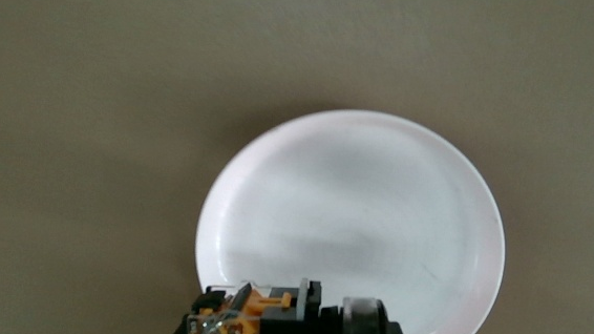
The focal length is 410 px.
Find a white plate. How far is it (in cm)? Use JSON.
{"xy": [361, 203], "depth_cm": 25.2}
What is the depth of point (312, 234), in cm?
25.9
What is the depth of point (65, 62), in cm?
23.7
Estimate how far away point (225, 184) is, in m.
0.237
